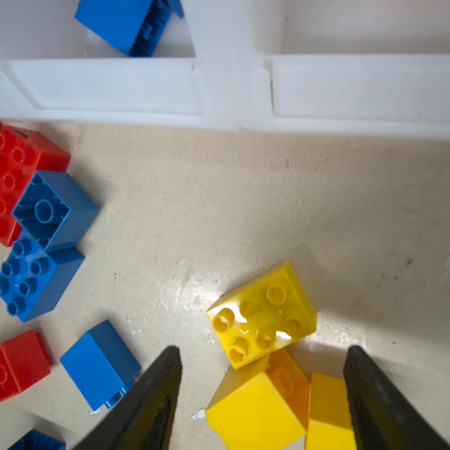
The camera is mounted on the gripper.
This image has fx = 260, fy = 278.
**For a vector drawn from the blue lego near (33,280) to the small blue plastic brick near (102,367) in image coordinates, does its horizontal component point right or left?**
Right

**If someone pokes the left side of the blue lego near (33,280) from the camera's perspective, does it slide closer or farther with respect to the small blue plastic brick near (102,367)?**
Closer

